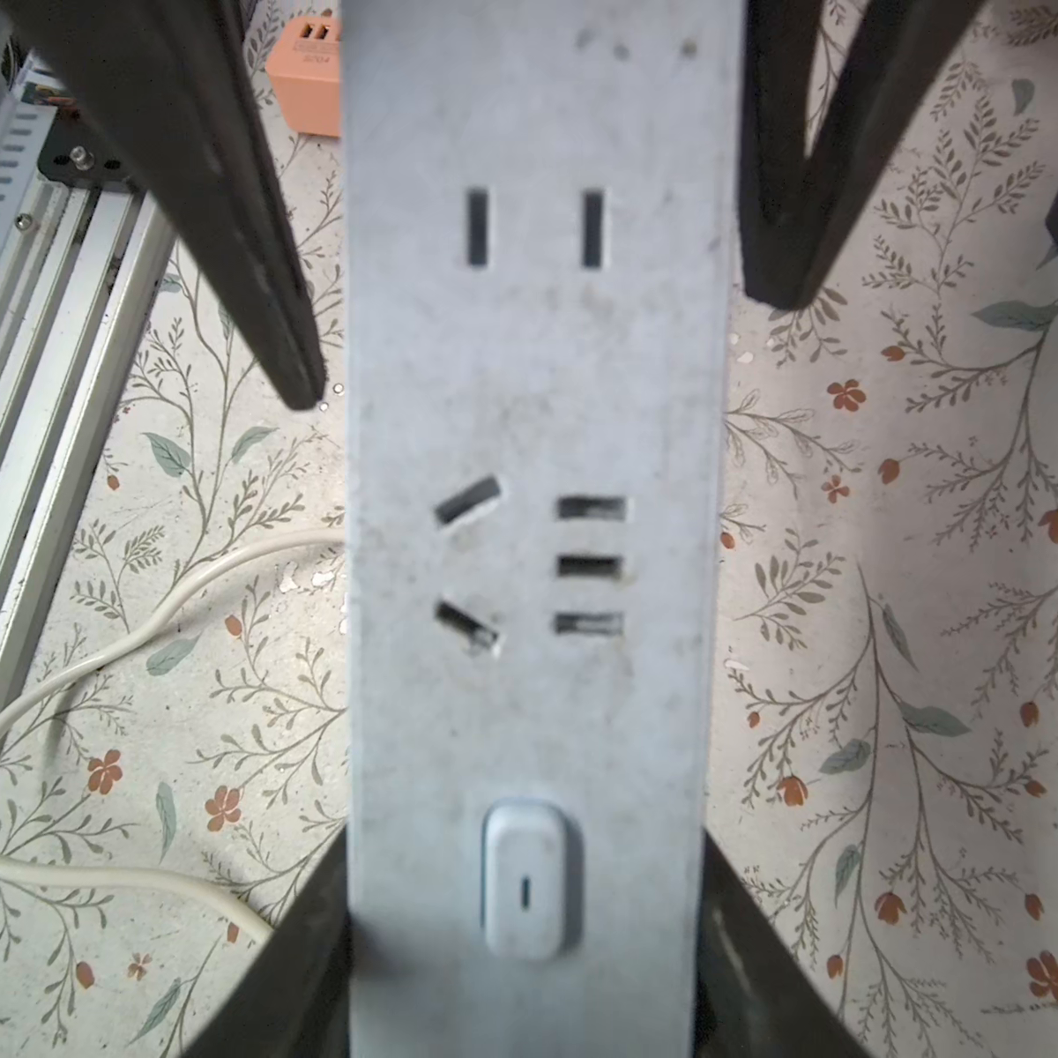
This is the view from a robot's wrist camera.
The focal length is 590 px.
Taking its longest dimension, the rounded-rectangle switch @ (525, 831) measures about 0.017m.
